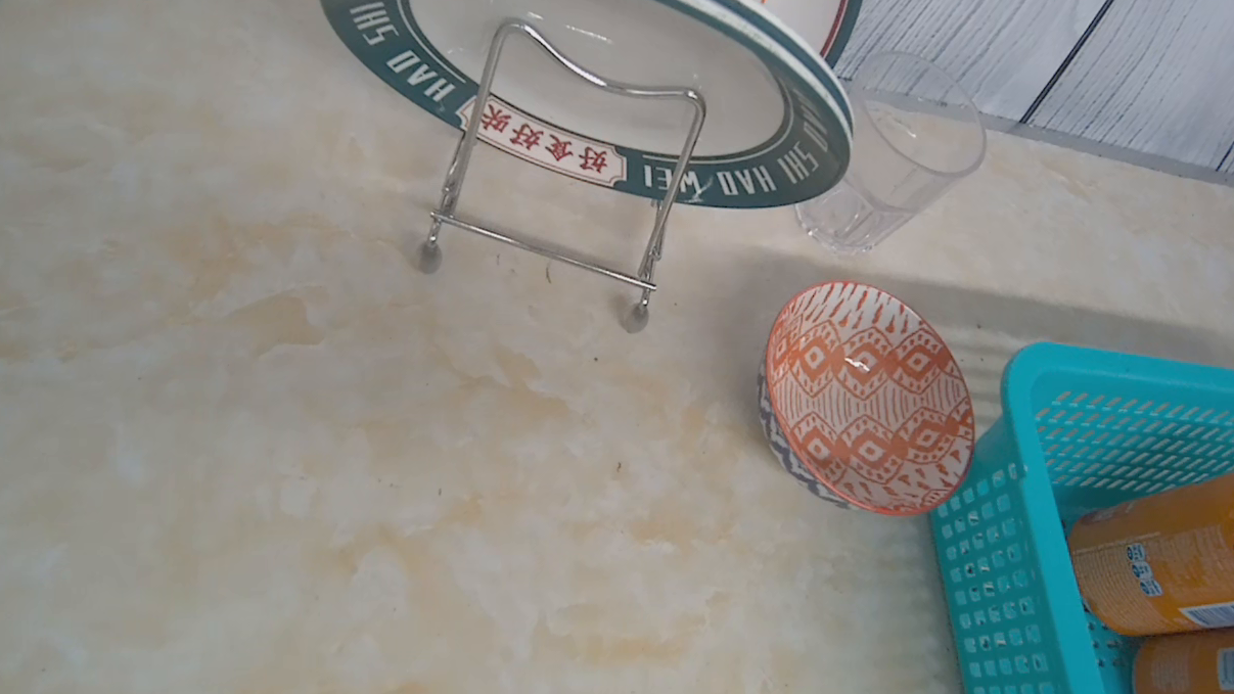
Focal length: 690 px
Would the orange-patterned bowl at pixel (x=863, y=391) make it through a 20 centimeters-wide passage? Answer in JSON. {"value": true}
